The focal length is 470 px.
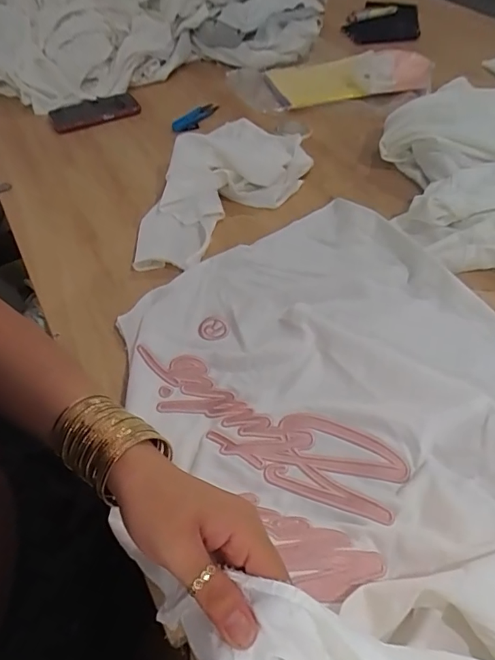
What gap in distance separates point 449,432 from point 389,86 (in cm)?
71.9

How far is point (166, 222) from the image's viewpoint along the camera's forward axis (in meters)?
0.665

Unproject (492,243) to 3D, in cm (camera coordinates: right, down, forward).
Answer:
(30.1, -10.6, 57.2)

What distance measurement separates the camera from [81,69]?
948 millimetres

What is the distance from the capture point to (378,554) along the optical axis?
0.378m

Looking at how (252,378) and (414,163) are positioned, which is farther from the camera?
(414,163)

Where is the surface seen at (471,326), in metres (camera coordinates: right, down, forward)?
(0.258, -0.004, 0.535)

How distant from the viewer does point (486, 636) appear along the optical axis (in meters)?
0.331

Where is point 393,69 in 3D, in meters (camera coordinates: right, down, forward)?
(0.273, -0.487, 0.872)

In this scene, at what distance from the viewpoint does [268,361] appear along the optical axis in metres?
0.511

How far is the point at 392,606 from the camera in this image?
1.093ft

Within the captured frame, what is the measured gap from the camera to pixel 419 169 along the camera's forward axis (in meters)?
0.717

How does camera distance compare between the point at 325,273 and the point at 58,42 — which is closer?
the point at 325,273

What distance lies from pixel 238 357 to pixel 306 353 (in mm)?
76

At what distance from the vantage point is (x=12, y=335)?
35.7 cm

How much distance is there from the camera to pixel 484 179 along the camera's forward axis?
0.616 m

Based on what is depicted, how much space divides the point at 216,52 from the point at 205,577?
1.114 meters

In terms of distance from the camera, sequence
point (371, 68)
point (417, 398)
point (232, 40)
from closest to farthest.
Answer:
point (417, 398), point (371, 68), point (232, 40)

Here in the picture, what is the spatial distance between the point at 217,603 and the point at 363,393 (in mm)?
293

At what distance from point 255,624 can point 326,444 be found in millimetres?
234

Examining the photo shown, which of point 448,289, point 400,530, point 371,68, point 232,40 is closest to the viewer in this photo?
point 400,530

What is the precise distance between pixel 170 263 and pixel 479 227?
40.5cm

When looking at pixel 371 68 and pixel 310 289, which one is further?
pixel 371 68
